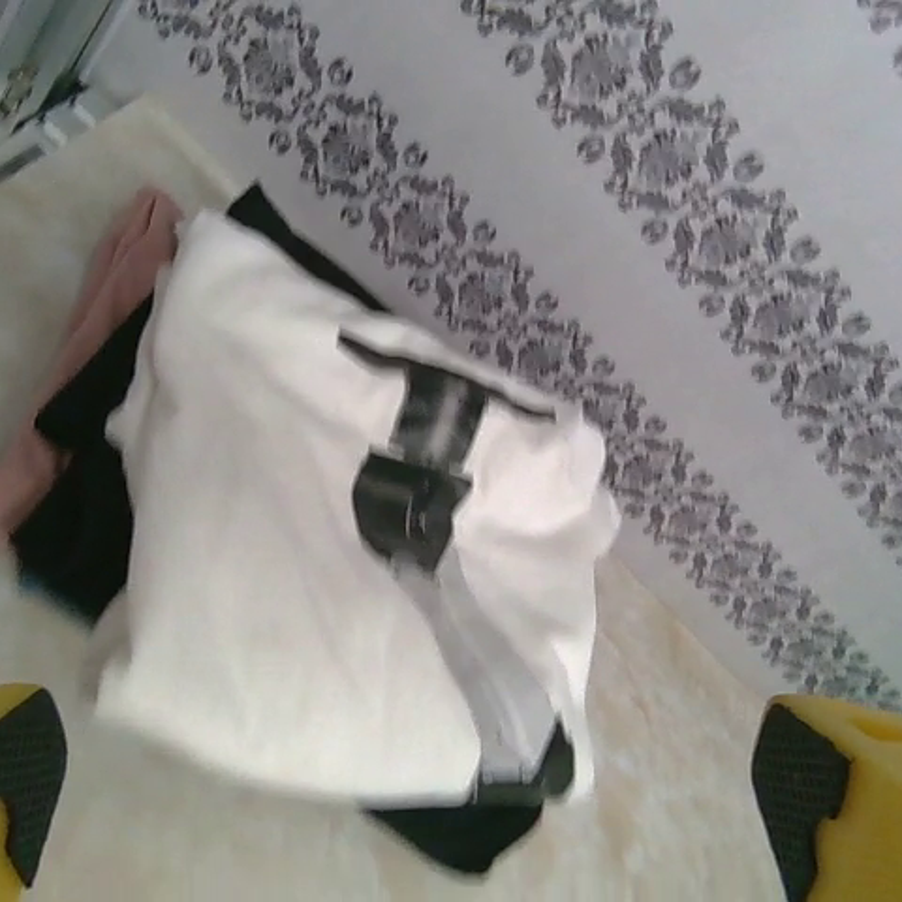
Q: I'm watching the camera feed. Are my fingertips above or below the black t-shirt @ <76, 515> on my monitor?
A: below
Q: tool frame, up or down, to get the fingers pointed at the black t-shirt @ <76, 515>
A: down
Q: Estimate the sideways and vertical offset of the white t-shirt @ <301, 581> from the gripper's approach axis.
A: left by 3.7 cm, down by 8.3 cm
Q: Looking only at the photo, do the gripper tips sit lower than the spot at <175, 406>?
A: yes
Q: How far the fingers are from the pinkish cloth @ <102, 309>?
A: about 28.4 cm
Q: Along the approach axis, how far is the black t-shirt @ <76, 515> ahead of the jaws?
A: about 14.8 cm
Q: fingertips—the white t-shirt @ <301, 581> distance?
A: about 17.3 cm
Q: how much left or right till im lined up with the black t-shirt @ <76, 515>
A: left by 11.3 cm
